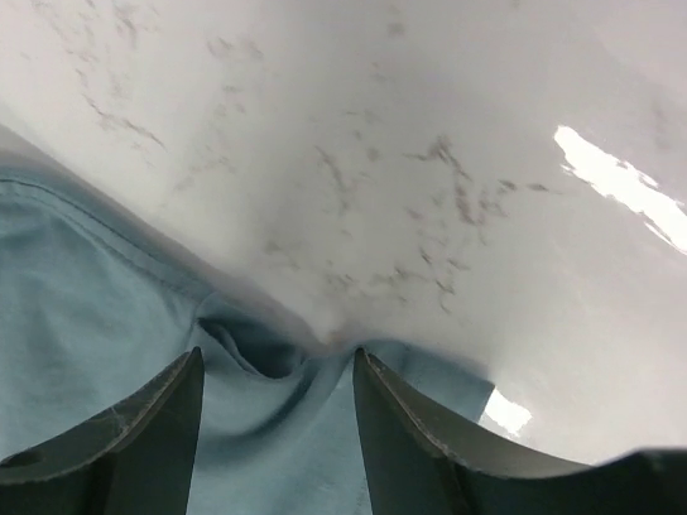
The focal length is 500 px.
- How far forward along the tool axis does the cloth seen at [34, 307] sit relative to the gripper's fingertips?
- approximately 3.5 cm
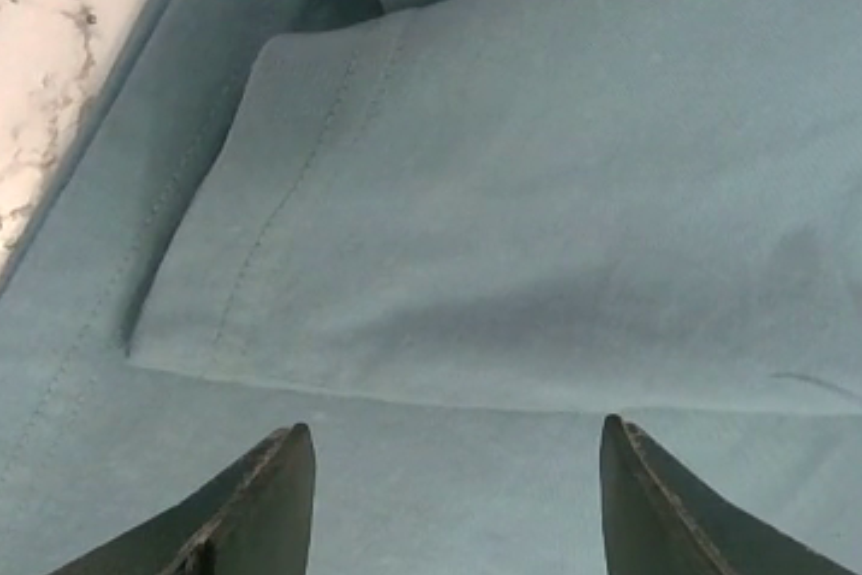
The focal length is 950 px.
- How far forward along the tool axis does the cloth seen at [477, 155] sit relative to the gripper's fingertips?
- approximately 8.2 cm
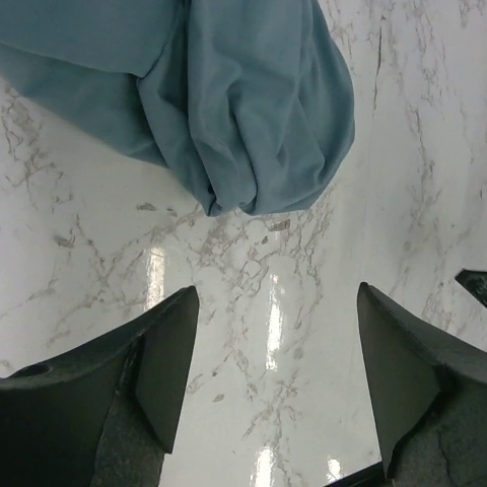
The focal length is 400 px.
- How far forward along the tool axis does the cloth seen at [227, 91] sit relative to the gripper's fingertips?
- approximately 19.3 cm
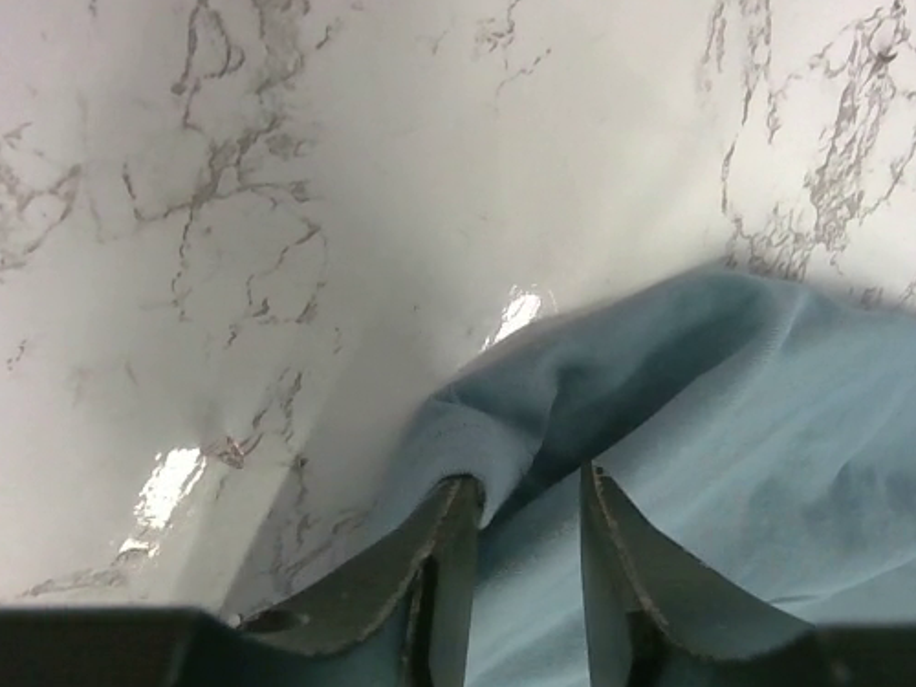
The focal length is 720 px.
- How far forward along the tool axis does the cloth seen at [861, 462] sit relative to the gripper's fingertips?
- approximately 7.4 cm
